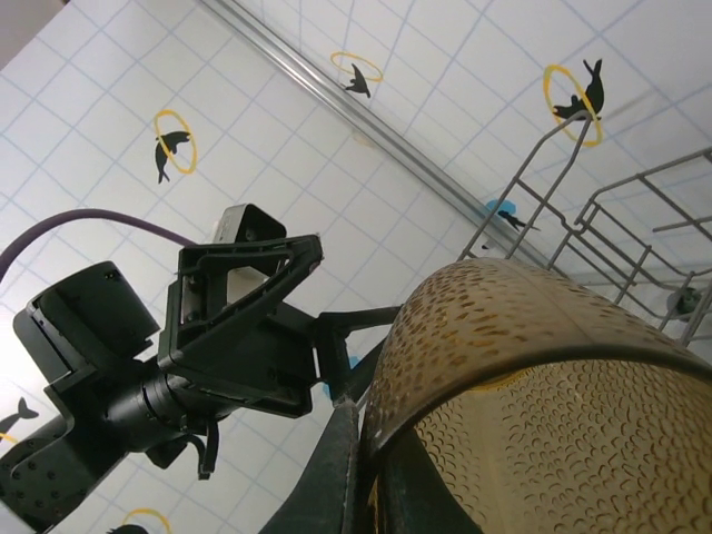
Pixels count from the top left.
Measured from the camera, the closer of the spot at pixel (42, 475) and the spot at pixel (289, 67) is the spot at pixel (42, 475).
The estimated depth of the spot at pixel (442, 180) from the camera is 76.4 cm.
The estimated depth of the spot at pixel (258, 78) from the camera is 75.8 cm.
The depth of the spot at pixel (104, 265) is 27.4 cm.
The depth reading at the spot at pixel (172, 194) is 72.9 cm.
